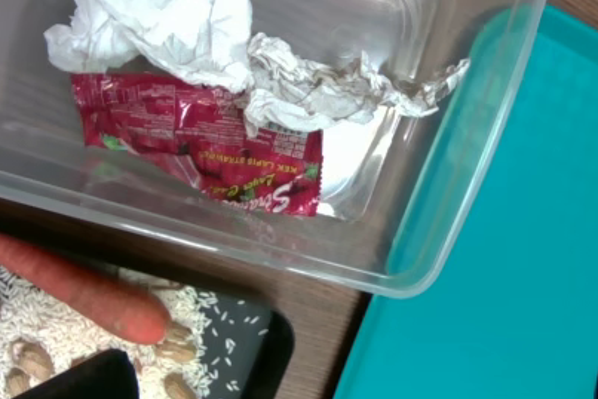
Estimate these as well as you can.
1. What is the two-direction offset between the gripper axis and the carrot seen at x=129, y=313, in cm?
Left by 13.2 centimeters, down by 10.1 centimeters.
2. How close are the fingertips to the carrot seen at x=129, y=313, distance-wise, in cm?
Approximately 22.0 centimeters.
